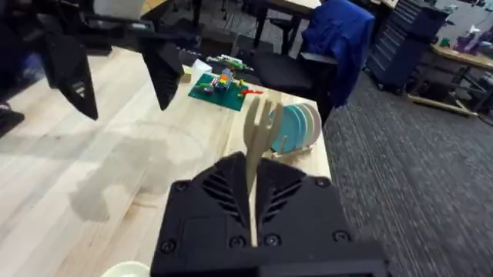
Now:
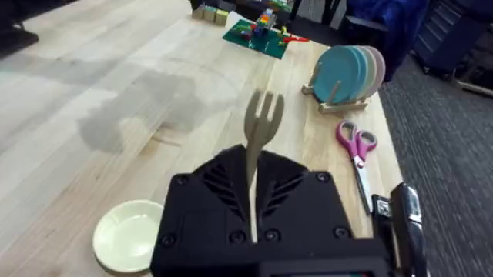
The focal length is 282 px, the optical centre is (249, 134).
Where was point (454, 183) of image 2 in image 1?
[410, 192]
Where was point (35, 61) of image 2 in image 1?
[24, 140]
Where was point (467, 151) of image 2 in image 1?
[420, 161]
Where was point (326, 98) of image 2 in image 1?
[277, 148]
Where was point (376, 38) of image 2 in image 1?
[328, 70]
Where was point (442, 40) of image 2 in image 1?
[391, 60]
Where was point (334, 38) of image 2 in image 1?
[292, 68]
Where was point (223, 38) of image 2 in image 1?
[189, 95]
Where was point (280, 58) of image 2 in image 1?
[239, 110]
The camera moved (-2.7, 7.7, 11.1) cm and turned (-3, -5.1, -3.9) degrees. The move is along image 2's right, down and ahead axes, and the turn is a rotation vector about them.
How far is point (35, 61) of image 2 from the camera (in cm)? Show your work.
Match in image 1: (24, 140)
Lens distortion: small
Without the rotation = (24, 140) rotated by (3, 5.1, 3.9) degrees = (63, 112)
Shift in y = 112 − 61 = 51 px
Pixels from centre = 112 − 134 = -22 px
Depth = (focal length × move down − pixels from centre × move ahead) ÷ shift = (282 × 7.7 − (-22) × 11.1) ÷ 51 = (2171.4 − (-244.2)) ÷ 51 = 2415.6 ÷ 51 = 47.4 cm
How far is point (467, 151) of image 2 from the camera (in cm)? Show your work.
Match in image 1: (420, 161)
Lens distortion: small
Without the rotation = (420, 161) rotated by (3, 5.1, 3.9) degrees = (453, 160)
Shift in x = 453 − 467 = -14 px
Pixels from centre = 453 − 249 = 204 px
Depth = (focal length × move right − pixels from centre × move ahead) ÷ shift = (282 × (-2.7) − 204 × 11.1) ÷ (-14) = (-761.4 − 2264.4) ÷ (-14) = -3025.8 ÷ (-14) = 216.1 cm
